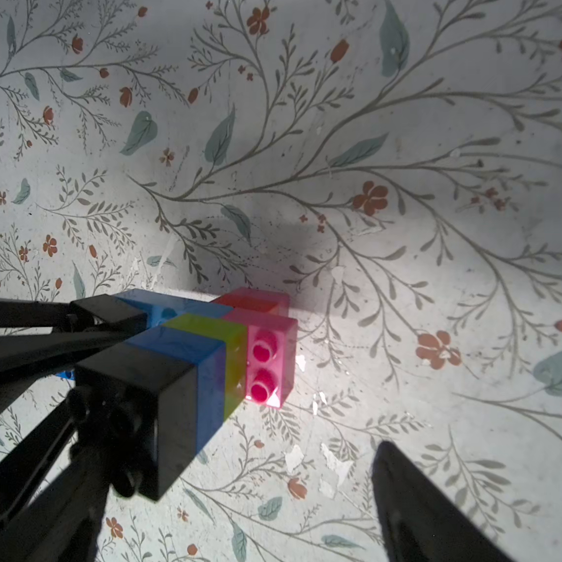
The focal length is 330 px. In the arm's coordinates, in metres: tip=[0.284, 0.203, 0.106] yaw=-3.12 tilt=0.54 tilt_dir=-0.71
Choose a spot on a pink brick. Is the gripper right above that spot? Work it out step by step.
Pink brick: pixel (271, 330)
Spot straight below the gripper: (298, 382)
Gap right in the image ~ -0.009 m
Gap up in the image ~ 0.023 m
Image right, in the arm's axes = (cos(yaw), sin(yaw)) = (cos(-3.12), sin(-3.12)) = (-1.000, -0.022)
Image up, in the arm's axes = (-sin(yaw), cos(yaw)) = (0.022, -1.000)
Move = gap right * image right + gap up * image up = -0.009 * (-1.000, -0.022) + 0.023 * (0.022, -1.000) = (0.010, -0.023) m
Goal = tip + move = (0.284, 0.203) + (0.010, -0.023) = (0.294, 0.180) m
Length of the move = sqrt(0.010**2 + (-0.023)**2) = 0.025 m
Lined up (within 0.02 m)? 0.025 >= 0.02, so no
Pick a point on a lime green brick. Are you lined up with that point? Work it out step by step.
Lime green brick: pixel (222, 330)
Spot straight below the gripper: (298, 382)
Gap right in the image ~ -0.023 m
Gap up in the image ~ 0.025 m
Image right, in the arm's axes = (cos(yaw), sin(yaw)) = (cos(-3.12), sin(-3.12)) = (-1.000, -0.022)
Image up, in the arm's axes = (-sin(yaw), cos(yaw)) = (0.022, -1.000)
Move = gap right * image right + gap up * image up = -0.023 * (-1.000, -0.022) + 0.025 * (0.022, -1.000) = (0.024, -0.024) m
Goal = tip + move = (0.284, 0.203) + (0.024, -0.024) = (0.308, 0.179) m
Length of the move = sqrt(0.024**2 + (-0.024)**2) = 0.034 m
Lined up (within 0.02 m)? 0.034 >= 0.02, so no
